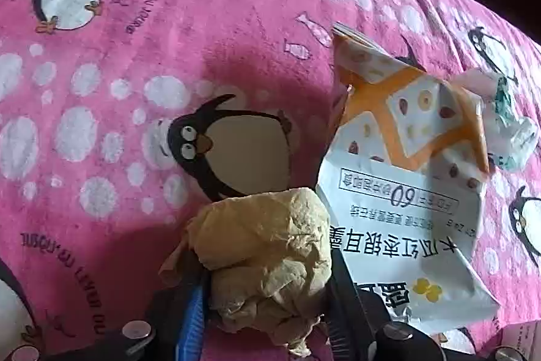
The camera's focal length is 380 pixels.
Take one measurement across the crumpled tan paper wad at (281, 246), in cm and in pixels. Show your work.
Real size: about 4.9 cm
Edge pixels: (233, 331), (313, 191)
Size in the image = sqrt((313 - 233)^2 + (331 - 191)^2) = 161 px
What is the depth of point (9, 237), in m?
0.109
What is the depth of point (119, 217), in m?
0.126
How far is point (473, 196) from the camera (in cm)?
15.4
